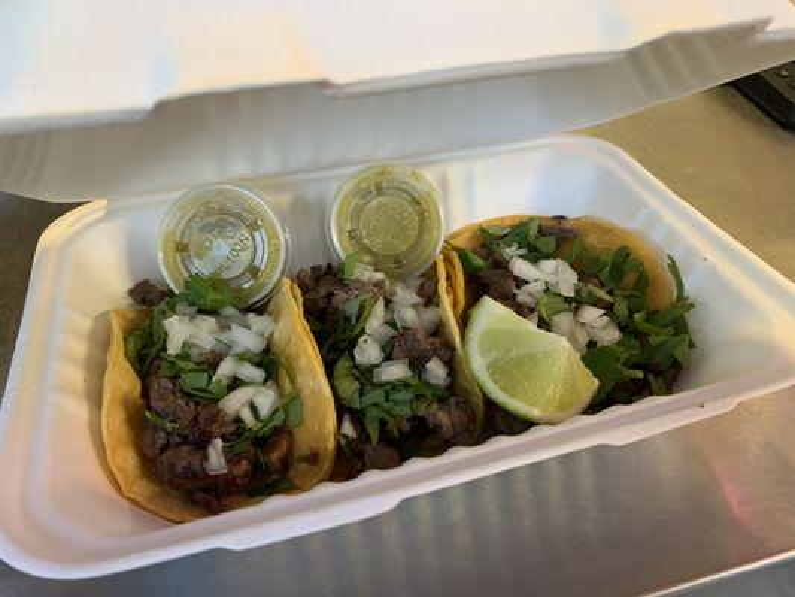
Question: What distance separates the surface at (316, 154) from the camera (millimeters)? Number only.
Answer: 362

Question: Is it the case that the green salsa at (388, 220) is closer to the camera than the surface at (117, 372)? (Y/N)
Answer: N

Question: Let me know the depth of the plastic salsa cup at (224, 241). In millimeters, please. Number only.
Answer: 362

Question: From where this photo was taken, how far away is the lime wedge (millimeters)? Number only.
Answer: 324

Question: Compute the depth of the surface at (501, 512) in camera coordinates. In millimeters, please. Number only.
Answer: 319

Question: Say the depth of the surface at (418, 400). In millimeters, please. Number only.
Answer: 336

